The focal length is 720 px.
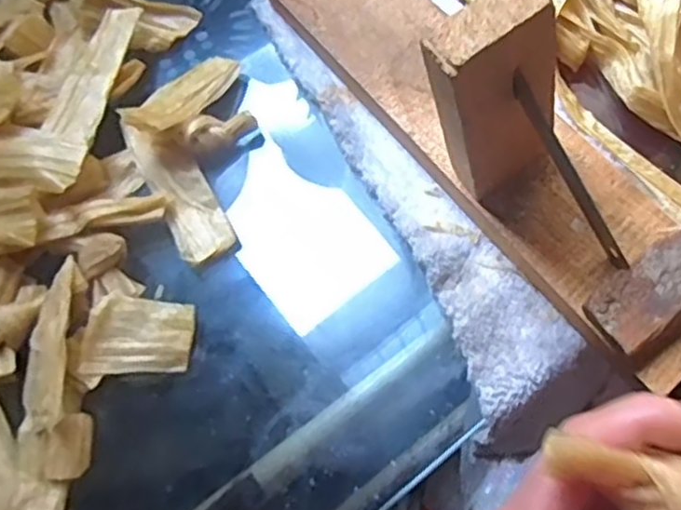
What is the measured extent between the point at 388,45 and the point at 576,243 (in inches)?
5.28

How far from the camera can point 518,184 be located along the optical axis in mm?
297

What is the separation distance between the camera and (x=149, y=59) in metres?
0.389

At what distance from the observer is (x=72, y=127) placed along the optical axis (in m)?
0.357

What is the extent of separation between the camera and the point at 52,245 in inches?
13.59

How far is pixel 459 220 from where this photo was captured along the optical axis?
0.319 metres

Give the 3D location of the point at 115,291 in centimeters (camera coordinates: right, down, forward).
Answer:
(-8.7, 1.2, 33.0)

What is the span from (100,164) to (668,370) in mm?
267

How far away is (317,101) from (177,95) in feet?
0.211

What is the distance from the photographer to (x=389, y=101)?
327mm

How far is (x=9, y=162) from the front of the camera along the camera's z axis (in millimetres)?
348

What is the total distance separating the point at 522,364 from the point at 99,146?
21.9 centimetres

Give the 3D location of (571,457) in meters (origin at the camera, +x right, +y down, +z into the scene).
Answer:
(0.065, 0.055, 0.200)

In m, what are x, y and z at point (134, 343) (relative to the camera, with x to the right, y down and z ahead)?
(-0.078, 0.032, 0.325)

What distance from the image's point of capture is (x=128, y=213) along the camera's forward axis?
343 mm

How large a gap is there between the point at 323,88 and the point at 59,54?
0.139 metres

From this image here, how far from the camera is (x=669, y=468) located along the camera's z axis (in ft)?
0.666
